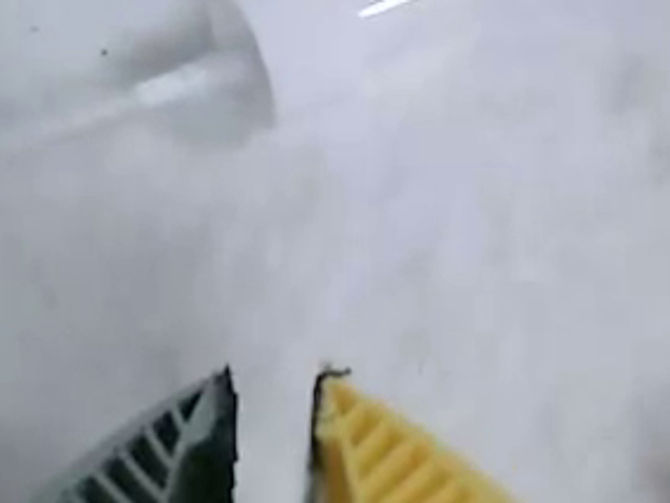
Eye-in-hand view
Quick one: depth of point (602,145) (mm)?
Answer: 175mm
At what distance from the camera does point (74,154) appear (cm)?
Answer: 16.8cm
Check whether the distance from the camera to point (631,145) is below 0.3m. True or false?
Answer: true
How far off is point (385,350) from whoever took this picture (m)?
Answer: 0.163m
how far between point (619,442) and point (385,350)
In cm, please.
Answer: 3.8cm
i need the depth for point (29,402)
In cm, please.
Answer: 15.7cm
